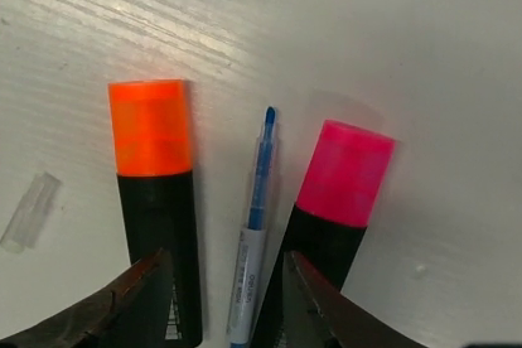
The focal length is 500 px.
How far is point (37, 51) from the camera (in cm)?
18.0
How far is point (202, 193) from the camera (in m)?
0.189
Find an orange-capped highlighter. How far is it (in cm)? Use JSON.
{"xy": [148, 110], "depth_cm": 16.7}
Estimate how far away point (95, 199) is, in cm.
19.3
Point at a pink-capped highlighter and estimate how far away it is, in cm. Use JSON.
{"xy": [329, 217], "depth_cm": 17.3}
